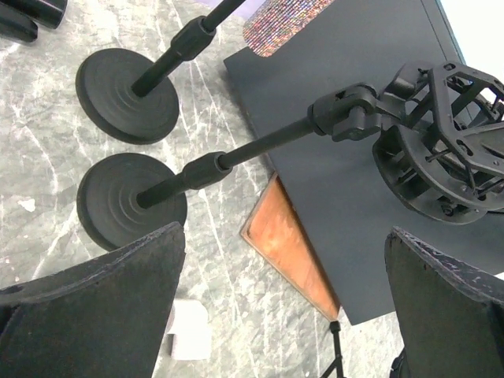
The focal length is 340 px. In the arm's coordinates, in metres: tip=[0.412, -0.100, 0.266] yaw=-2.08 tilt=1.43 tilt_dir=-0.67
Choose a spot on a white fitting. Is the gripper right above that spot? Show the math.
White fitting: at (189, 327)
Where the gripper would land: (87, 296)
Error right in the picture ≈ 0.090 m
Error up in the picture ≈ -0.020 m
Picture right, in the arm's axes = (cos(yaw), sin(yaw)) = (cos(-2.08), sin(-2.08)) = (-0.487, -0.873)
Picture up, in the arm's axes = (-sin(yaw), cos(yaw)) = (0.873, -0.487)
Move = error right × picture right + error up × picture up = 0.090 × (-0.487, -0.873) + (-0.020) × (0.873, -0.487) = (-0.061, -0.069) m
Target = tip + move = (0.412, -0.100) + (-0.061, -0.069) = (0.351, -0.169) m
Distance to move = √((-0.061)² + (-0.069)²) = 0.092 m
Lined up (within 0.02 m)? 0.092 ≥ 0.02, so no
